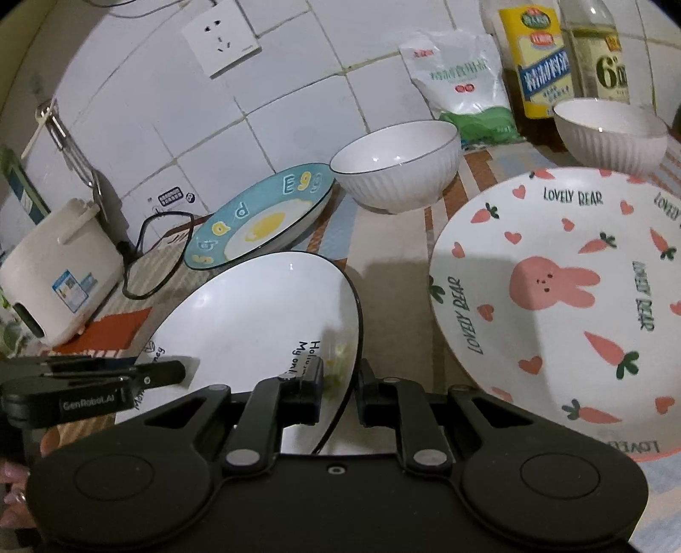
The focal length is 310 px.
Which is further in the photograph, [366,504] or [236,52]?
[236,52]

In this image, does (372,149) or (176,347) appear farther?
(372,149)

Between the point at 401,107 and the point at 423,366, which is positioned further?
the point at 401,107

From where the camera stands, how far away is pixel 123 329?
0.367 meters

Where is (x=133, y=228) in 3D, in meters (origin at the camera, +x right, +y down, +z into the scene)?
(-0.430, -0.143, 0.565)

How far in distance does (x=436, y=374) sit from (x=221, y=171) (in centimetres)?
44.5

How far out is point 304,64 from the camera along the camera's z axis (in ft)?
1.046

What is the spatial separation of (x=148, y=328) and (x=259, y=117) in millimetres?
312

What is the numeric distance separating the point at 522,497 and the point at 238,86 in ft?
1.548

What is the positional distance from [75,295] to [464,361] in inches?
23.43

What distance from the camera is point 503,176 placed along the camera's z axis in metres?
0.254

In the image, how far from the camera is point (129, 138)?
16.29 inches

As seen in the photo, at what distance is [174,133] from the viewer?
0.406 meters

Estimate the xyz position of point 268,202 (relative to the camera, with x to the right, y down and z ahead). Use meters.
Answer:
(-0.091, -0.125, 0.410)

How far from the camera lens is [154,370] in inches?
7.70

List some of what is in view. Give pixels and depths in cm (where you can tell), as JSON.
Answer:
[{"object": "pink rabbit plate", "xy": [553, 297], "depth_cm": 14.7}, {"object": "white rice cooker", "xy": [59, 277]}, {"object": "salt bag", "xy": [463, 76], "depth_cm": 27.4}]

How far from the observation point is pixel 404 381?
98 millimetres

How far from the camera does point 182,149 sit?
1.400 feet
